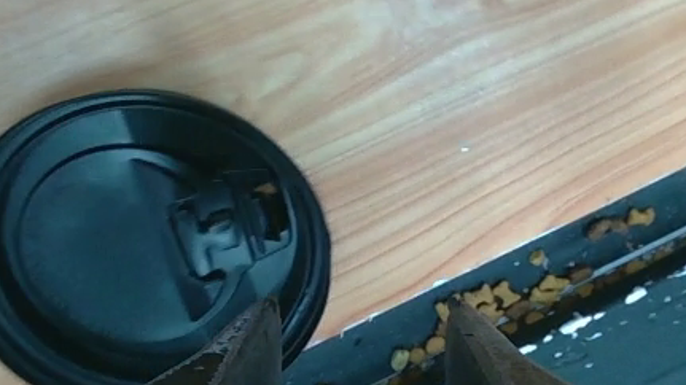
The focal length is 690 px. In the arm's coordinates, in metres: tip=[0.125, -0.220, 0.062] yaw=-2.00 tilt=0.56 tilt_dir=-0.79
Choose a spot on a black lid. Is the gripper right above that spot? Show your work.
Black lid: at (139, 220)
Going straight down, the gripper lands at: (326, 237)
Offset right in the picture ≈ -0.049 m
Offset up in the picture ≈ 0.007 m
Picture right, in the arm's axes = (cos(yaw), sin(yaw)) = (cos(-2.00), sin(-2.00)) = (-0.416, -0.909)
Picture up, in the arm's axes = (-sin(yaw), cos(yaw)) = (0.909, -0.416)
Move = offset right × picture right + offset up × picture up = -0.049 × (-0.416, -0.909) + 0.007 × (0.909, -0.416) = (0.027, 0.042) m
Target = tip + move = (0.125, -0.220) + (0.027, 0.042) = (0.152, -0.178) m
Distance to move = √(0.027² + 0.042²) = 0.050 m
Lined up (within 0.02 m)? 0.050 ≥ 0.02, so no
